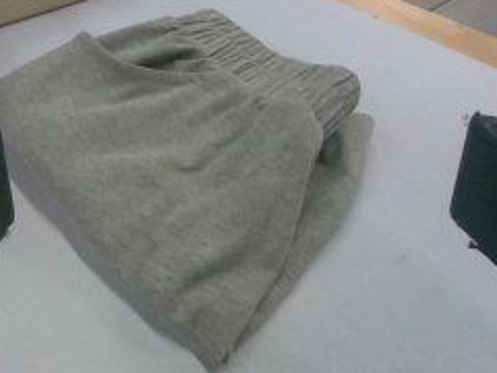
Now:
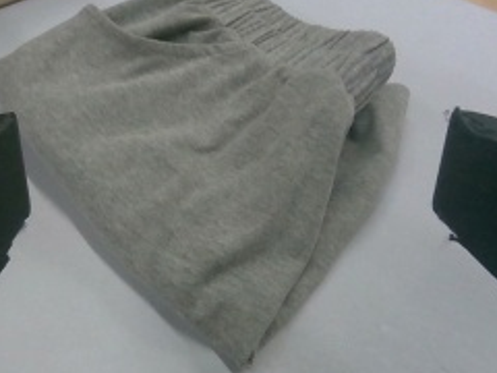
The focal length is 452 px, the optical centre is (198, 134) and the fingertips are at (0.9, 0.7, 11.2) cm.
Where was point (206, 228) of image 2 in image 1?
[187, 241]
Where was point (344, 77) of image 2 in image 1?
[315, 107]
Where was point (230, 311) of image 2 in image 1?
[208, 316]
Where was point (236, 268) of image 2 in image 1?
[214, 277]
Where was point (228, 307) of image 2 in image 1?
[206, 312]
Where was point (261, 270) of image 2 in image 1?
[237, 279]
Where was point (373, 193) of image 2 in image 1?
[339, 212]
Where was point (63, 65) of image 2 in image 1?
[57, 87]
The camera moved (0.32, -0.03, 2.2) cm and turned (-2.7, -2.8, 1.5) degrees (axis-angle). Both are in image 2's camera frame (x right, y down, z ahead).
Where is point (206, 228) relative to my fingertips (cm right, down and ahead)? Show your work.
Match in image 1: (187, 241)
Lens distortion: small
Corrected for the turn = (187, 241) rotated by (2.7, 2.8, -1.5) degrees = (212, 219)
Parallax in y = 219 - 228 = -9 px, too small to triangulate
Depth: about 20.3 cm
Right of the camera = (x - centre x) * depth / focal length = (206 - 198) * 20.3 / 452 = 0.4 cm
Down from the camera = (y - centre y) * depth / focal length = (228 - 134) * 20.3 / 452 = 4.2 cm
From the fingertips = (right, down, depth) - fingertips = (0.4, 4.2, 20.3) - (0.9, 0.7, 11.2) = (-0.5, 3.5, 9.1) cm
Between the fingers? no
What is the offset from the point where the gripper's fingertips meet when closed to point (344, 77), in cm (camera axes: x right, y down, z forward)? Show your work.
Match in image 1: (315, 107)
Lens distortion: small
Corrected for the turn = (315, 107) rotated by (2.7, 2.8, -1.5) degrees = (338, 82)
Parallax in x = 338 - 344 = -6 px, too small to triangulate
Depth: about 22.7 cm
Right of the camera = (x - centre x) * depth / focal length = (344 - 198) * 22.7 / 452 = 7.3 cm
Down from the camera = (y - centre y) * depth / focal length = (77 - 134) * 22.7 / 452 = -2.9 cm
From the fingertips = (right, down, depth) - fingertips = (7.3, -2.9, 22.7) - (0.9, 0.7, 11.2) = (6.4, -3.6, 11.5) cm
Between the fingers? no
